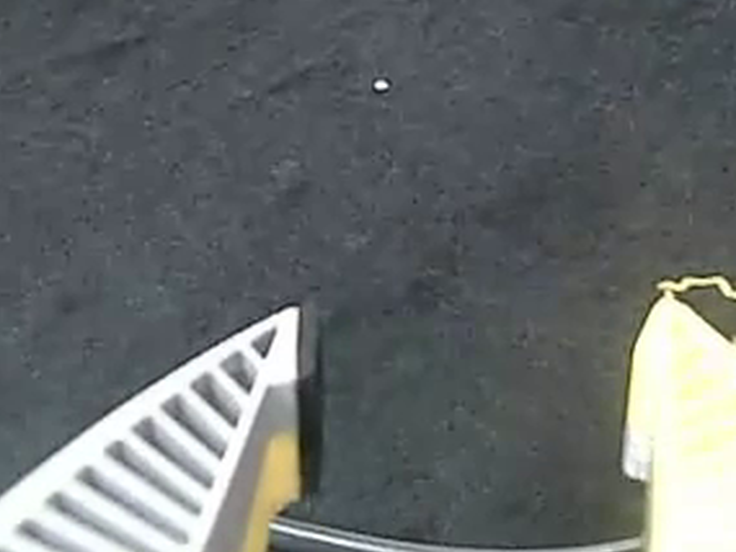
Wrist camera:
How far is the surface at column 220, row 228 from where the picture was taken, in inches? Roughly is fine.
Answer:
roughly 7 in
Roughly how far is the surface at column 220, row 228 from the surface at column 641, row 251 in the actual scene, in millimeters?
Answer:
roughly 67 mm
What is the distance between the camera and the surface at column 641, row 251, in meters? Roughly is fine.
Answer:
roughly 0.18 m
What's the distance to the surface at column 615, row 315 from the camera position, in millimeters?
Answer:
roughly 181 mm
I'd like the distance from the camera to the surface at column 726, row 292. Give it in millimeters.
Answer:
roughly 180 mm
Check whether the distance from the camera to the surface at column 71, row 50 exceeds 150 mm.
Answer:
yes
